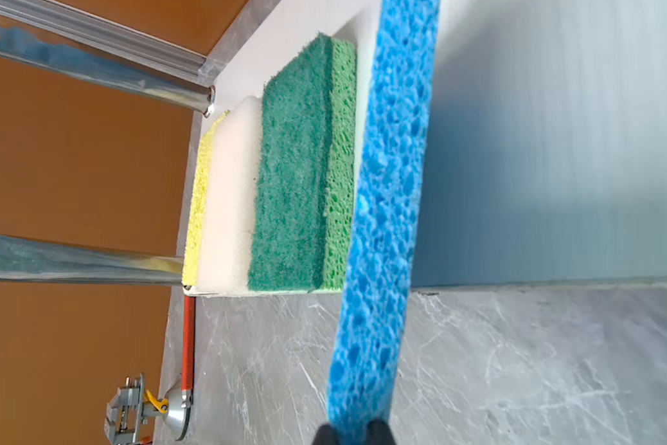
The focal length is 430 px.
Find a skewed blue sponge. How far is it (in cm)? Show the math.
Pixel: (398, 107)
Edges: (349, 251), (412, 260)
Size in the image = sqrt((412 - 349)**2 + (260 - 251)**2) = 64 px
Real size ~ 1.5 cm
Distance from the camera = focal length * real size / size in the image = 430 * 1.5 / 64 = 10.1 cm
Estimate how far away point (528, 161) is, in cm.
13.1
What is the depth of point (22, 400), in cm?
62.9
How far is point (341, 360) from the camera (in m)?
0.095
